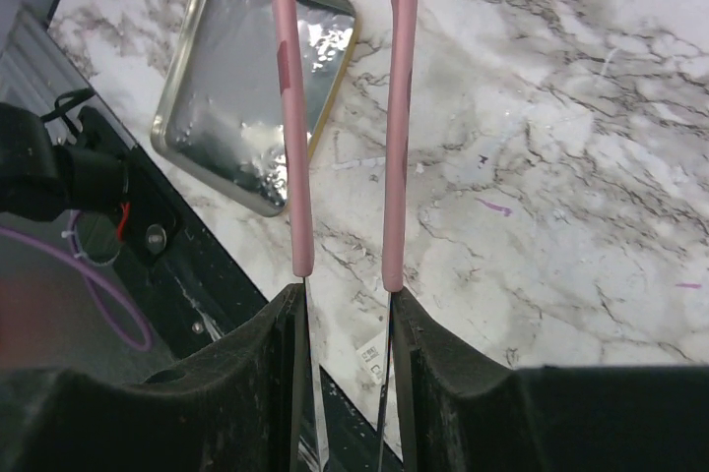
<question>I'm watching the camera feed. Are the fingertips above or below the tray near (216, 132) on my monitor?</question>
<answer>below</answer>
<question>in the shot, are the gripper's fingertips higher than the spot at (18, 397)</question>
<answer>yes</answer>
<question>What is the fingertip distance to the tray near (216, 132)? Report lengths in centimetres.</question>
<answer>30.8</answer>
